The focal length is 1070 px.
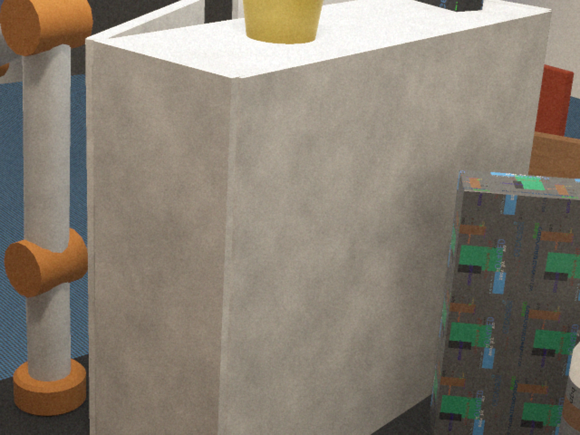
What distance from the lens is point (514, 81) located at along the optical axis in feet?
3.740

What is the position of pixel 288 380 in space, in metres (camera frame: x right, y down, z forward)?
(-0.001, 0.147, 0.962)

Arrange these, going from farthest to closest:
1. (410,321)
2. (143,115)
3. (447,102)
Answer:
(410,321), (447,102), (143,115)

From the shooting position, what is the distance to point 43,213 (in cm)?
103.5

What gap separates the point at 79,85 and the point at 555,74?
3.075m

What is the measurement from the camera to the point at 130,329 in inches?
37.42

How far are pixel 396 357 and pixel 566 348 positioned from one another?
0.569 feet

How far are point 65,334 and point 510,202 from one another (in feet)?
1.539

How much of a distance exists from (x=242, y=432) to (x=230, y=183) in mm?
236

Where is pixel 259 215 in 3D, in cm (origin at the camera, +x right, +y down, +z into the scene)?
(-2.5, -0.2, 86.2)

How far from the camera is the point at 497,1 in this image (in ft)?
3.937

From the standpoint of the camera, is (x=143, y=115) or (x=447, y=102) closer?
(x=143, y=115)

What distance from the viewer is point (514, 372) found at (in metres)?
1.058

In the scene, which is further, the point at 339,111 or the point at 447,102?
the point at 447,102

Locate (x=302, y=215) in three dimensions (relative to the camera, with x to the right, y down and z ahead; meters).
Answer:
(0.010, -0.002, 0.908)

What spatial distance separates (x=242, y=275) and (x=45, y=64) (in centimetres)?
28.7

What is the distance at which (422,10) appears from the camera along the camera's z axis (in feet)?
3.673

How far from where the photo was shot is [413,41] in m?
0.967

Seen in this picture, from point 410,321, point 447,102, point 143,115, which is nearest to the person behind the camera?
point 143,115

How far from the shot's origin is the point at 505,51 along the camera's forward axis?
1106 mm

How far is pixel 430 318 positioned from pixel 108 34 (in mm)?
464

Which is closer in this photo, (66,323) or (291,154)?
(291,154)

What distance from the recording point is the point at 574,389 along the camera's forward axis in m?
0.965
